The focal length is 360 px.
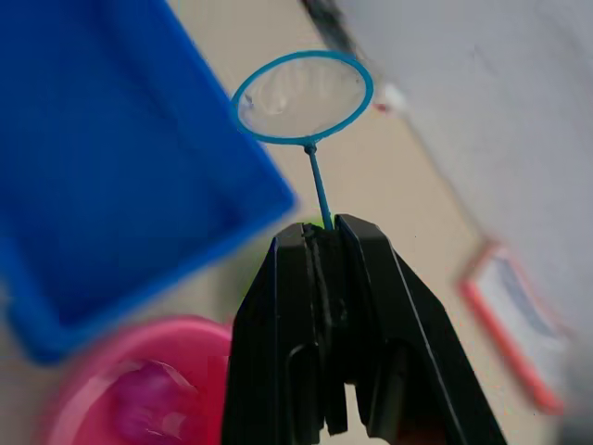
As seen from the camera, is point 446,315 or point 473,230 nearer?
point 446,315

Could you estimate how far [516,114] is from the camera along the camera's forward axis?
1.762ft

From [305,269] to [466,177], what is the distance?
0.605 m

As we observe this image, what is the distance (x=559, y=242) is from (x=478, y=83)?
0.285 m

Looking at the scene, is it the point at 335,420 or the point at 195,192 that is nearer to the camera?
the point at 335,420

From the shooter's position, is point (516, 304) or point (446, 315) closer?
point (446, 315)

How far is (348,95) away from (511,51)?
0.456 metres

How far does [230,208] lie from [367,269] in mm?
261

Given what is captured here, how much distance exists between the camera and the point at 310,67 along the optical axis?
0.206m

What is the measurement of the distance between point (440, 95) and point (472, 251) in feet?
0.825

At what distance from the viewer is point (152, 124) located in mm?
320

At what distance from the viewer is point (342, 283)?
70 mm

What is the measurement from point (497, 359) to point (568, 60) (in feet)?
1.382

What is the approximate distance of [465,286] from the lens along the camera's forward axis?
51.6cm

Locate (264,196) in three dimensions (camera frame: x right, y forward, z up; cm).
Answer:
(-2.6, 29.2, 1.9)

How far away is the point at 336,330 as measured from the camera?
0.063 m

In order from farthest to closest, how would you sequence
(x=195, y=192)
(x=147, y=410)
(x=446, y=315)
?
(x=195, y=192) > (x=147, y=410) > (x=446, y=315)

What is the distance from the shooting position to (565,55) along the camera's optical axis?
0.491 metres

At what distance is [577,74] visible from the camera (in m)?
0.494

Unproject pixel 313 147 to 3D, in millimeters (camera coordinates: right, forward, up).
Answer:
(9, 186, 37)

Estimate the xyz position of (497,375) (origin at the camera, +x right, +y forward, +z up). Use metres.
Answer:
(0.269, 0.481, -0.210)

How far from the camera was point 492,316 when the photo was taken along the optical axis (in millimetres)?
520

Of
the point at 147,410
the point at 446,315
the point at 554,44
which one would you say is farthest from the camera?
the point at 554,44
